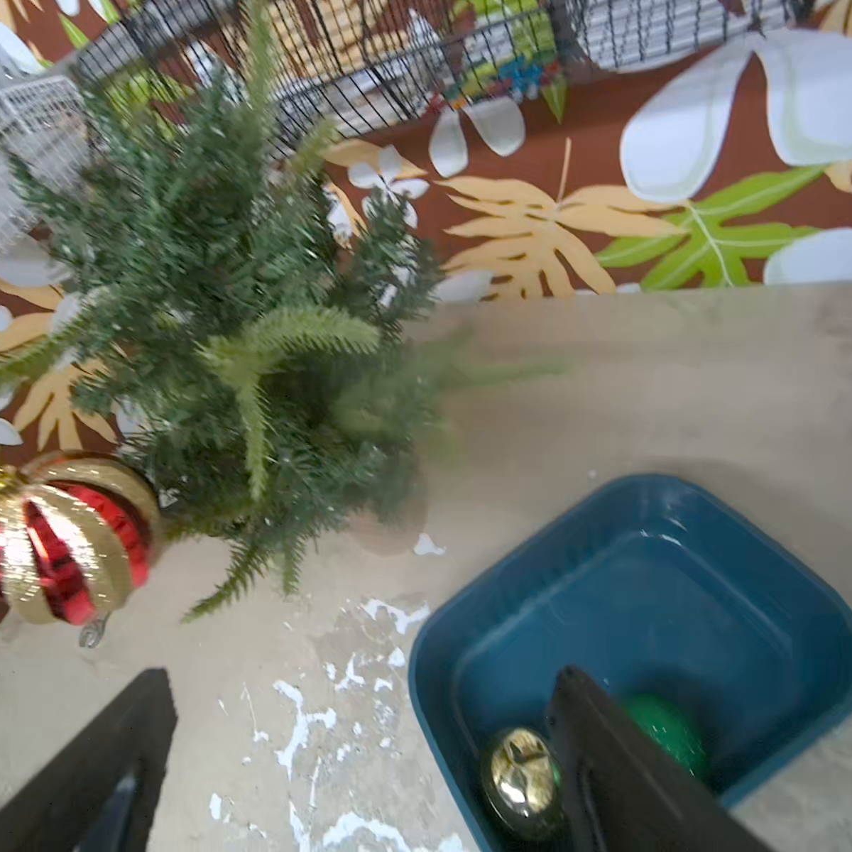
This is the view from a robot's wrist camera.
**Give me the fingertip distance to the dark blue tray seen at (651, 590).**
0.352 m

**left/right distance from the fingertips to the green ornament seen at (655, 714)**
right 0.175 m

**How far must the jaws travel forward to reach the level of the green ornament seen at (655, 714)?**
0.121 m

**Homework: in the wrist camera image, how far above or below the gripper axis is the green ornament seen at (655, 714)?**
down 0.182 m

